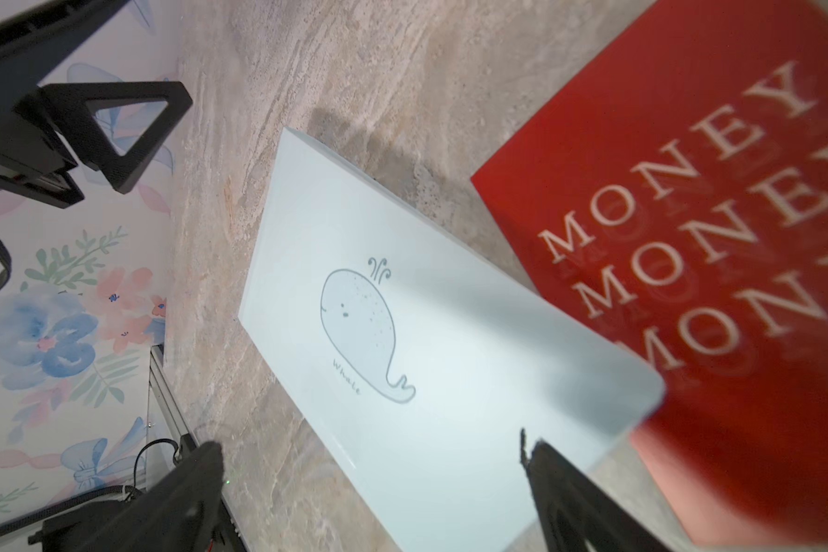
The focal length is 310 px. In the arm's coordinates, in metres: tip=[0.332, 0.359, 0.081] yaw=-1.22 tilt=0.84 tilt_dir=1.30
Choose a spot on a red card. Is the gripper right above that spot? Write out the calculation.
Red card: pixel (663, 195)
Spot straight below the gripper: (456, 412)
Offset right in the image ≈ 0.062 m
Offset up in the image ≈ 0.077 m
Image right, in the arm's axes = (cos(yaw), sin(yaw)) = (cos(-1.22), sin(-1.22)) = (0.344, -0.939)
Image up, in the arm's axes = (-sin(yaw), cos(yaw)) = (0.939, 0.344)
Move = offset right * image right + offset up * image up = 0.062 * (0.344, -0.939) + 0.077 * (0.939, 0.344) = (0.094, -0.032) m
Target = tip + move = (0.332, 0.359) + (0.094, -0.032) = (0.426, 0.327) m
Distance to move = sqrt(0.094^2 + (-0.032)^2) = 0.099 m
Lined up (within 0.02 m)? 0.099 >= 0.02, so no
